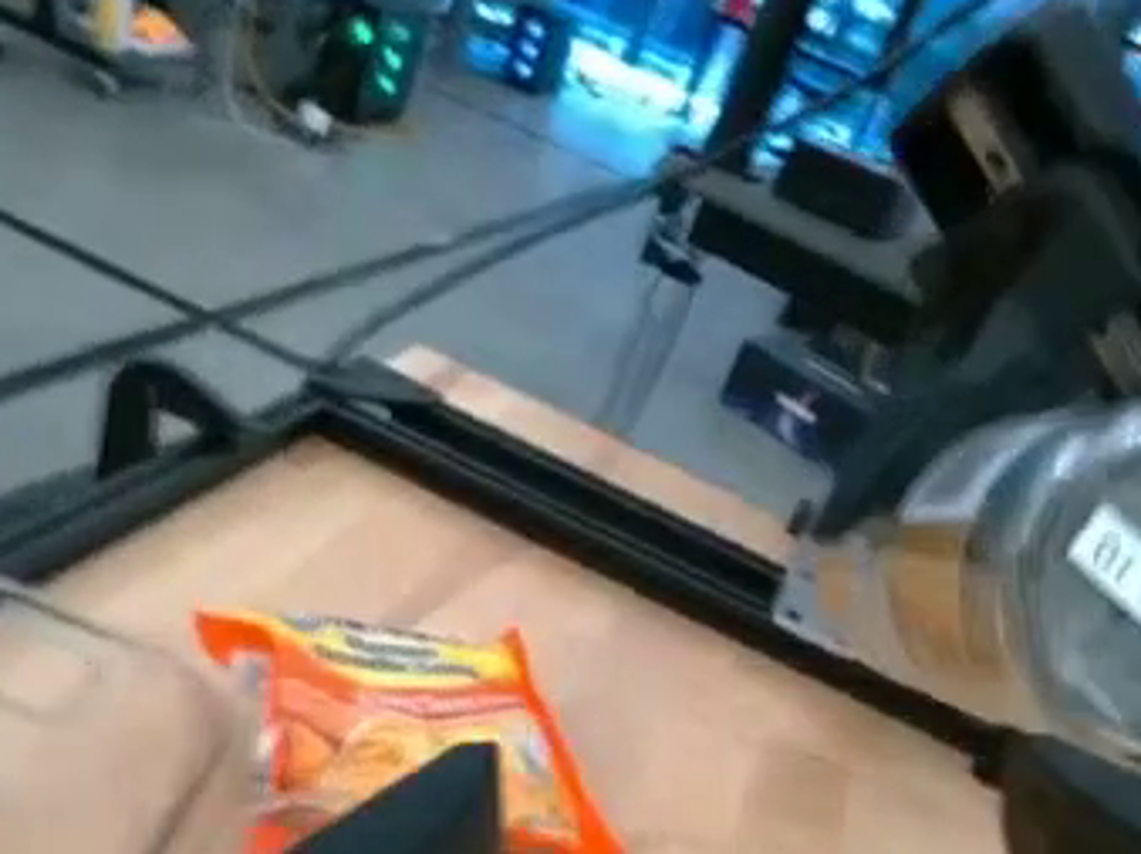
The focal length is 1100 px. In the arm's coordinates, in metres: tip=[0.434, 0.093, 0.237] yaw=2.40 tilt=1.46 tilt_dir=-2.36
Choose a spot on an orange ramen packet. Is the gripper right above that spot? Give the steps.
Orange ramen packet: at (383, 693)
Spot straight below the gripper: below the picture
Offset right in the picture ≈ -0.047 m
Offset up in the picture ≈ 0.241 m
Picture right, in the arm's axes = (cos(yaw), sin(yaw)) = (cos(2.40), sin(2.40)) = (-0.737, 0.675)
Picture up, in the arm's axes = (-sin(yaw), cos(yaw)) = (-0.675, -0.737)
Move = offset right * picture right + offset up * picture up = -0.047 * (-0.737, 0.675) + 0.241 * (-0.675, -0.737) = (-0.128, -0.209) m
Goal = tip + move = (0.434, 0.093) + (-0.128, -0.209) = (0.306, -0.116) m
Distance to move = sqrt((-0.128)^2 + (-0.209)^2) = 0.245 m
Lined up (within 0.02 m)? 0.245 >= 0.02, so no
